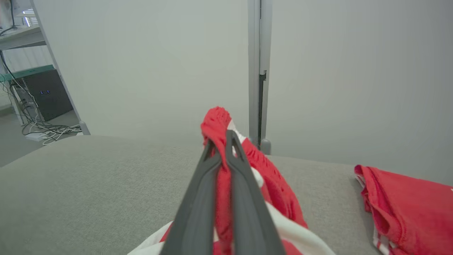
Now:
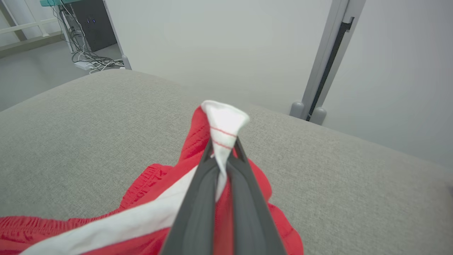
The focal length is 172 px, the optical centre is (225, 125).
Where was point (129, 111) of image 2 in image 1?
[89, 172]
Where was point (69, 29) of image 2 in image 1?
[20, 102]
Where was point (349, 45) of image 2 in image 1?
[269, 89]
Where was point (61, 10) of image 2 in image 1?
[12, 85]
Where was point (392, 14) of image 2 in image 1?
[290, 65]
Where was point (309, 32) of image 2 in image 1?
[239, 84]
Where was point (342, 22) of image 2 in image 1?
[259, 75]
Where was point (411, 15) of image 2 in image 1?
[302, 64]
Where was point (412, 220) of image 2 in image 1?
[321, 209]
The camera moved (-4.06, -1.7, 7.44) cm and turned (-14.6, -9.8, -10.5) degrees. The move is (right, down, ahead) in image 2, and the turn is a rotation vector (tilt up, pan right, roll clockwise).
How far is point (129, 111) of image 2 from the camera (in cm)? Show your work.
Match in image 1: (89, 172)
Lens distortion: small
Corrected for the turn = (89, 172) rotated by (14.6, 9.8, 10.5) degrees = (132, 105)
Shift in y = 105 - 111 = -6 px, too small to triangulate
Estimated depth ~ 33.3 cm
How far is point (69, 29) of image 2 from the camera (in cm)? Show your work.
Match in image 1: (20, 102)
Lens distortion: too large to triangulate
Estimated depth ~ 161.9 cm
